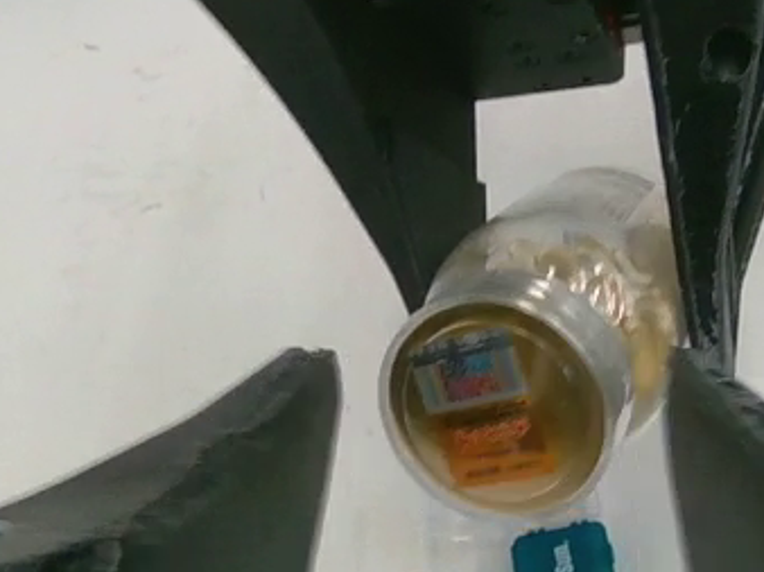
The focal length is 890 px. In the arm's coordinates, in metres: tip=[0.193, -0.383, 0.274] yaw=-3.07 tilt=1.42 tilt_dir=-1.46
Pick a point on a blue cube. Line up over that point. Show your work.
Blue cube: pixel (563, 566)
Going straight down, the gripper lands at: (496, 371)
Offset right in the picture ≈ -0.022 m (measured in the arm's xy plane; from this camera angle, the point appears right of the landing spot)
Offset up in the picture ≈ 0.017 m (measured in the arm's xy plane; from this camera angle, the point appears below the landing spot)
Picture right, in the arm's axes = (cos(yaw), sin(yaw)) = (cos(-3.07), sin(-3.07)) = (-0.997, -0.072)
Picture up, in the arm's axes = (-sin(yaw), cos(yaw)) = (0.072, -0.997)
Move = offset right * picture right + offset up * picture up = -0.022 * (-0.997, -0.072) + 0.017 * (0.072, -0.997) = (0.023, -0.015) m
New position = tip + move = (0.193, -0.383) + (0.023, -0.015) = (0.216, -0.398) m
Distance to move = sqrt(0.023^2 + (-0.015)^2) = 0.027 m
Lined up to begin with (within 0.02 m)? 0.027 >= 0.02, so no
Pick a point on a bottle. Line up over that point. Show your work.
Bottle: pixel (527, 367)
Going straight down, the gripper lands at: (496, 371)
Offset right in the picture ≈ 0.008 m
Offset up in the picture ≈ -0.004 m
Picture right, in the arm's axes = (cos(yaw), sin(yaw)) = (cos(-3.07), sin(-3.07)) = (-0.997, -0.072)
Picture up, in the arm's axes = (-sin(yaw), cos(yaw)) = (0.072, -0.997)
Move = offset right * picture right + offset up * picture up = 0.008 * (-0.997, -0.072) + (-0.004) * (0.072, -0.997) = (-0.008, 0.003) m
New position = tip + move = (0.193, -0.383) + (-0.008, 0.003) = (0.185, -0.380) m
Distance to move = sqrt((-0.008)^2 + 0.003^2) = 0.009 m
Lined up to begin with (within 0.02 m)? 0.009 < 0.02, so yes
